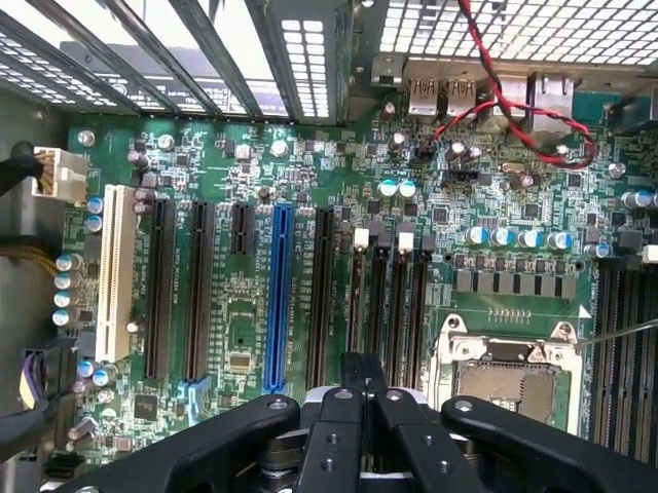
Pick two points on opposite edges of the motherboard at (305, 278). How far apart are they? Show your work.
Physical size ~ 26.4 cm
Edges: (77, 290), (595, 264)
Apparent size = sqrt((595 - 77)**2 + (290 - 264)**2) = 519 px
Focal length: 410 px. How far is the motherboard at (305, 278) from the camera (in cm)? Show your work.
Distance = focal length * physical size / apparent size = 410 * 26.4 / 519 = 20.9 cm
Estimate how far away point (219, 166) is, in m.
0.207
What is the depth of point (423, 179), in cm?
20.4
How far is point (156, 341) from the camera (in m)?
0.200
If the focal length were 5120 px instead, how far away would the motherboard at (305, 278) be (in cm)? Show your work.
Distance = focal length * physical size / apparent size = 5120 * 26.4 / 519 = 260.4 cm
